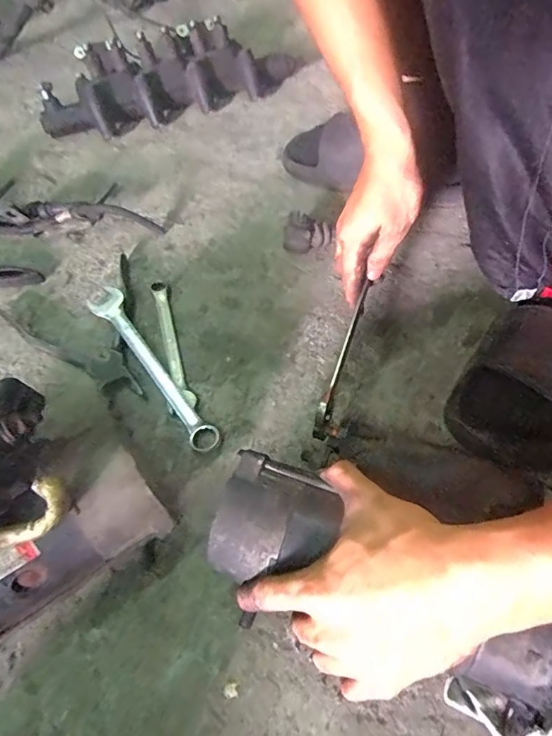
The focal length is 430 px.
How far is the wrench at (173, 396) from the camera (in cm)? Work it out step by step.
Edge pixels: (99, 292), (215, 448)
True size across the view ≈ 20.0 cm
Size in pixels = √((215 - 99)² + (448 - 292)²) = 194 px
Depth = focal length · true size / size in pixels = 430 · 20.0 / 194 = 44.3 cm
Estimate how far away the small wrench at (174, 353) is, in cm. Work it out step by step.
Edge pixels: (156, 282), (190, 407)
True size across the view ≈ 14.0 cm
Size in pixels = √((190 - 156)² + (407 - 282)²) = 130 px
Depth = focal length · true size / size in pixels = 430 · 14.0 / 130 = 46.3 cm
